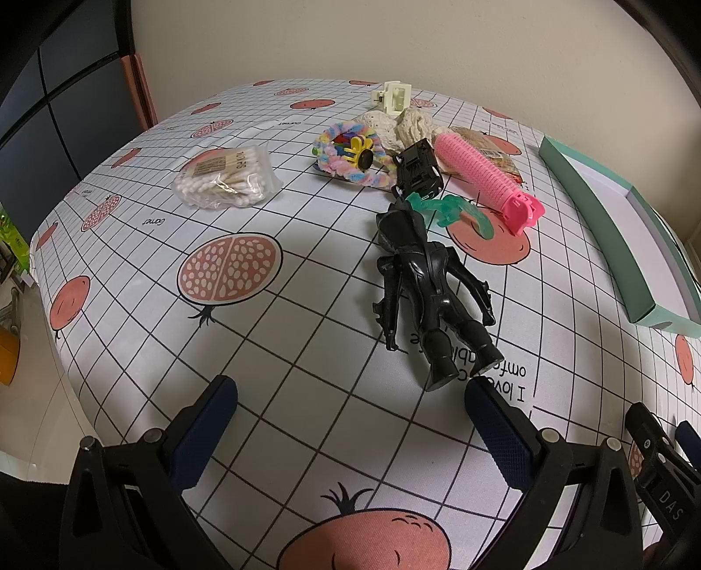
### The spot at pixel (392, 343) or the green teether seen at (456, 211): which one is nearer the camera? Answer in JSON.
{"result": "spot at pixel (392, 343)"}

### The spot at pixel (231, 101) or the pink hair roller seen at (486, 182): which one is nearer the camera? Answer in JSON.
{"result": "pink hair roller seen at (486, 182)"}

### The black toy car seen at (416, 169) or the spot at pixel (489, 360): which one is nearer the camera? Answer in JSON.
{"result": "spot at pixel (489, 360)"}

